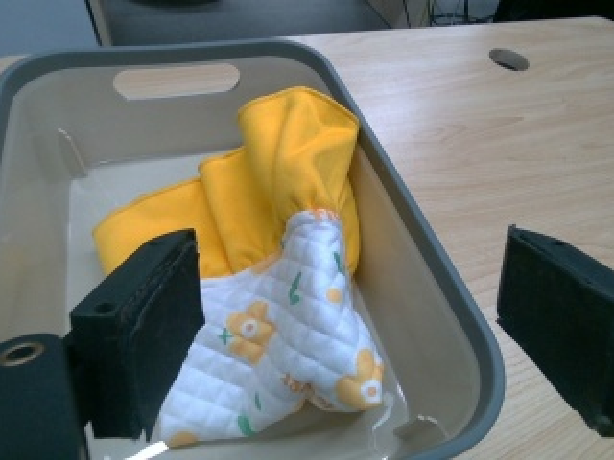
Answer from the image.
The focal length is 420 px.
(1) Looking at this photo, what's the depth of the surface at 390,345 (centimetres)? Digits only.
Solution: 24.0
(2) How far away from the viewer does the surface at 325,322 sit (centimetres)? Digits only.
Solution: 16.8
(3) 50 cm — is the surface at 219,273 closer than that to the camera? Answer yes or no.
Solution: Yes.
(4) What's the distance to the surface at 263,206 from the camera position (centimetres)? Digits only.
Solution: 22.9
